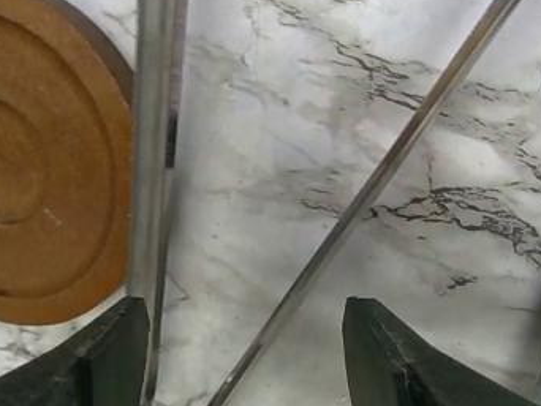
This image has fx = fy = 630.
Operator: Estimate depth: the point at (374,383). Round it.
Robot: ~10 centimetres
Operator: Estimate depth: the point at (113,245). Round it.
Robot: ~19 centimetres
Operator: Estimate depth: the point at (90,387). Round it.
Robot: ~9 centimetres
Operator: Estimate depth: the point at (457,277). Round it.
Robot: ~17 centimetres
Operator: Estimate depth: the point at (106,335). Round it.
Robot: ~11 centimetres
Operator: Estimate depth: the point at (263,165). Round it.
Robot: ~18 centimetres
